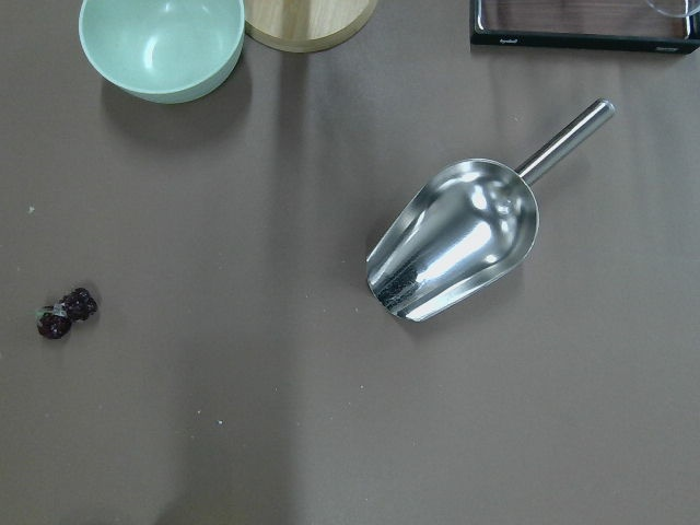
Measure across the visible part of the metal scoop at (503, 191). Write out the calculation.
Actual size ≈ 23.5 cm
Edge pixels: (387, 308), (592, 104)
Apparent size = √((592 - 387)² + (308 - 104)²) = 289 px
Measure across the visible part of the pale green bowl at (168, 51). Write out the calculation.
Actual size ≈ 12.3 cm
Edge pixels: (84, 51), (240, 51)
Apparent size = 240 - 84 = 156 px
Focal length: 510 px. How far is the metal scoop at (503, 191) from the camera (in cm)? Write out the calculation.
Depth = focal length × actual size / apparent size = 510 × 23.5 / 289 = 41.5 cm
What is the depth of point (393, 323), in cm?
42.6
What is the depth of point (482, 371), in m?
0.42
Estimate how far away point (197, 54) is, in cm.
45.8
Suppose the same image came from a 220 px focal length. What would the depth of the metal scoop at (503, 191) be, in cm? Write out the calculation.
Depth = focal length × actual size / apparent size = 220 × 23.5 / 289 = 17.9 cm
